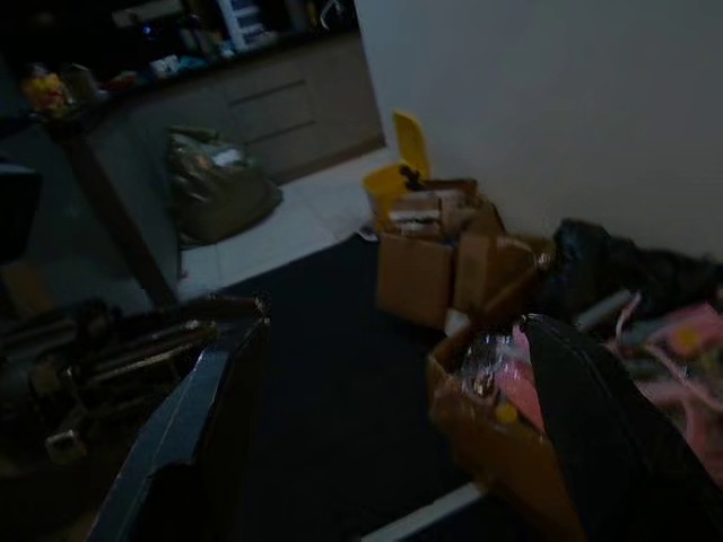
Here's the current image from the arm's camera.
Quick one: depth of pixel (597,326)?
72.5 centimetres
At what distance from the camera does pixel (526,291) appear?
87.2 centimetres
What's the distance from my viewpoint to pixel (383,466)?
94.5 centimetres
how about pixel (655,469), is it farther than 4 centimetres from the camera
yes
